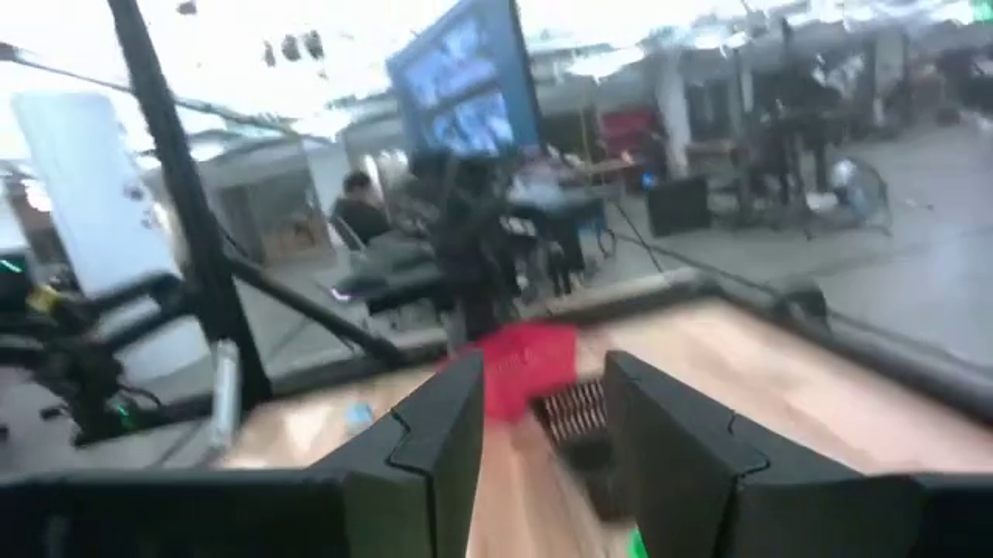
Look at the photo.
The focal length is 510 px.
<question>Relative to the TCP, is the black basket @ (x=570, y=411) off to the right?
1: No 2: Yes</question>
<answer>2</answer>
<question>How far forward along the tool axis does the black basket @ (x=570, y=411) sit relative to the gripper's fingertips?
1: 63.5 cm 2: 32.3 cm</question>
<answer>2</answer>
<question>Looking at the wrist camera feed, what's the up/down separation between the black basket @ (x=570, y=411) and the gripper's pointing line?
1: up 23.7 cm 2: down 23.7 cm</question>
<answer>2</answer>
